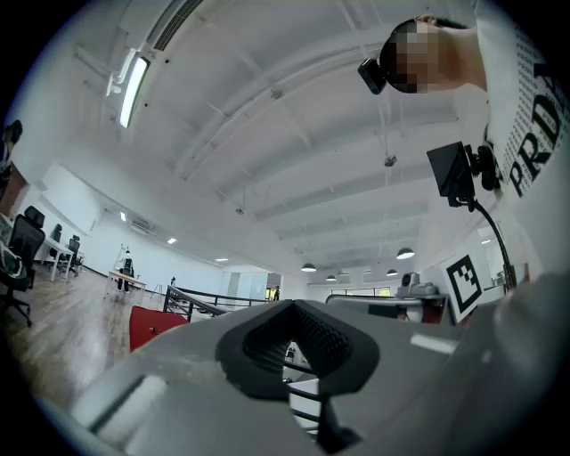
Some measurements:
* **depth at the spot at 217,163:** 2.42 meters
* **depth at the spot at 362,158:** 2.16 meters
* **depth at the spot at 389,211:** 3.41 meters
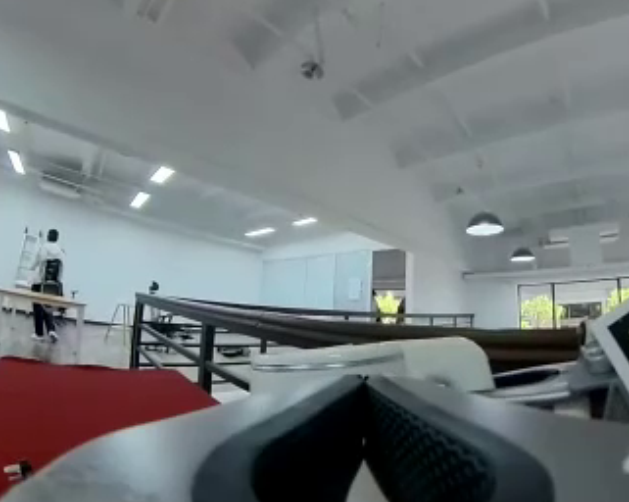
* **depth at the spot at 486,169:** 4.38 meters
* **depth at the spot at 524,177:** 4.17 meters
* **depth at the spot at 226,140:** 2.64 meters
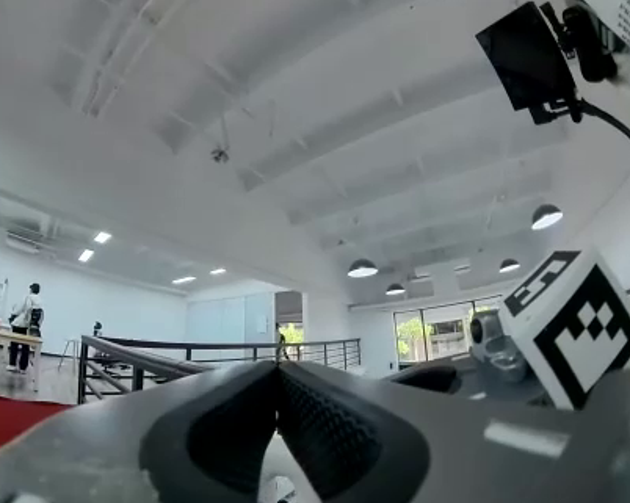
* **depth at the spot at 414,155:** 3.49 meters
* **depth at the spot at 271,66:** 1.88 meters
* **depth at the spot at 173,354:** 4.70 meters
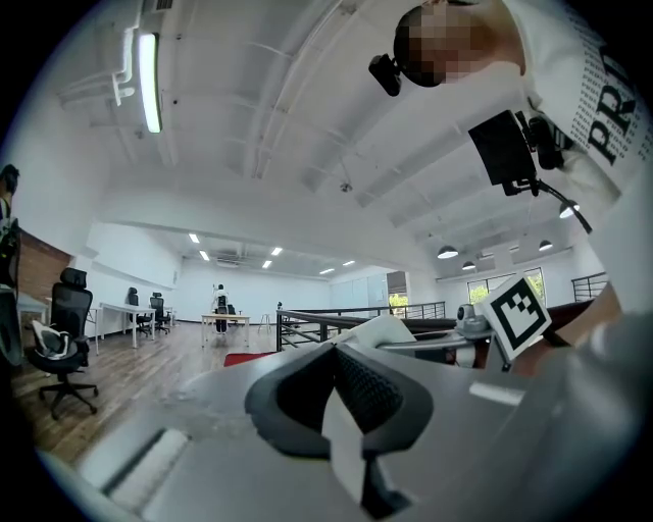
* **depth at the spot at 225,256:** 5.17 meters
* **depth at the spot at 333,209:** 3.26 meters
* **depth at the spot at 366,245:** 3.62 meters
